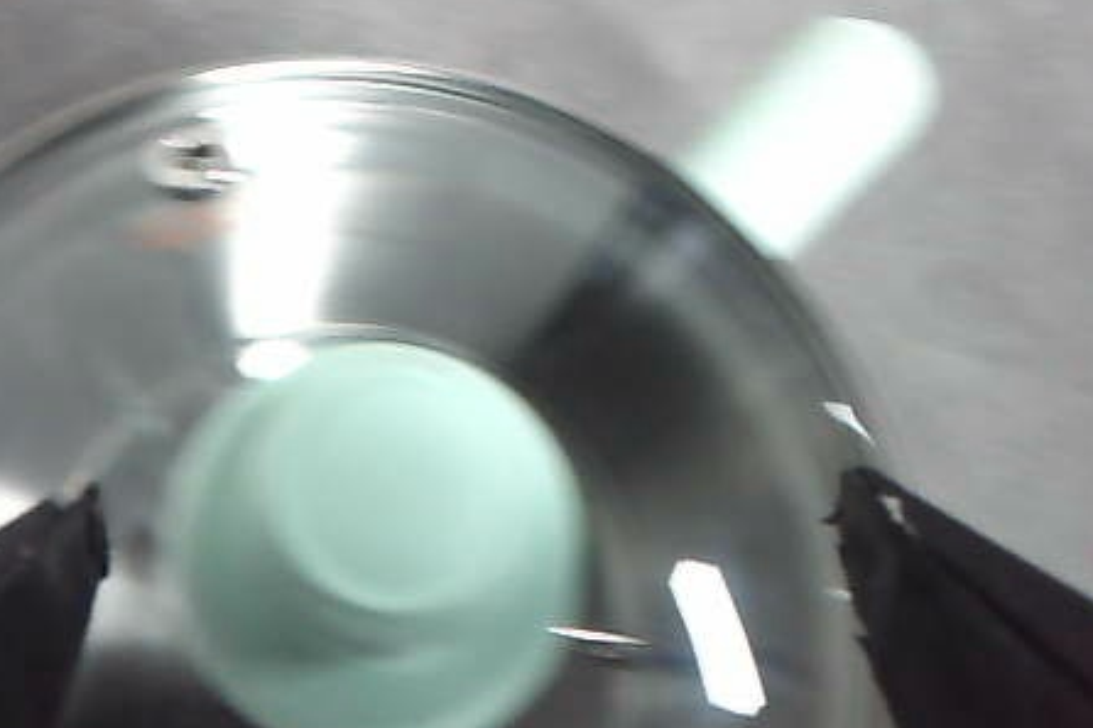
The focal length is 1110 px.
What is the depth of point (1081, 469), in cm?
33.4
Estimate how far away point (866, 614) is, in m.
0.114
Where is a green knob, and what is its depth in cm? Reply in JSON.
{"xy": [376, 542], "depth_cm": 11.4}
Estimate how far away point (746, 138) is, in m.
0.225
